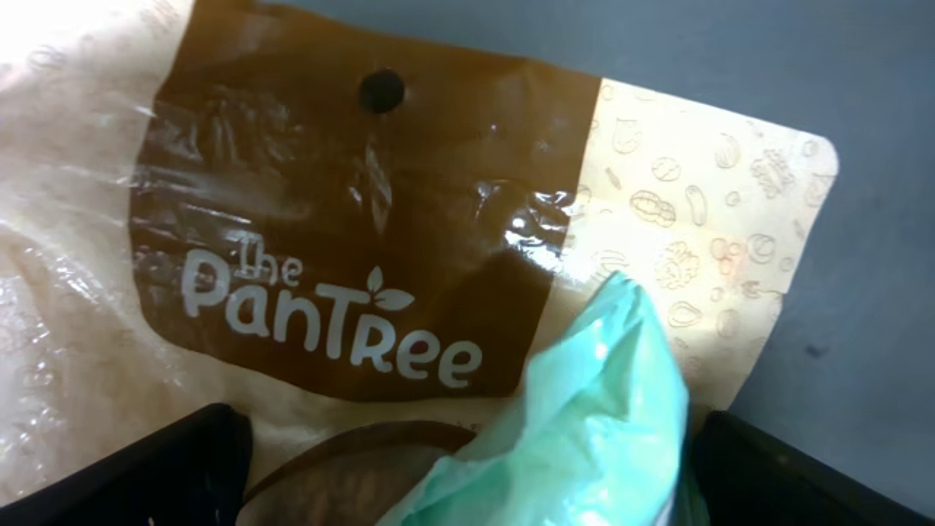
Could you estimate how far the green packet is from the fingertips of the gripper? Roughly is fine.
3 cm.
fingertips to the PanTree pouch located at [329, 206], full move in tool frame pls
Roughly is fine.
3 cm to the left, then 4 cm up, then 2 cm forward.
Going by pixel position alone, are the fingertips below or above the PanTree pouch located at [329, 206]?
Below.
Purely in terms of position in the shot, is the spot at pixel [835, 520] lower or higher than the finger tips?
Lower.
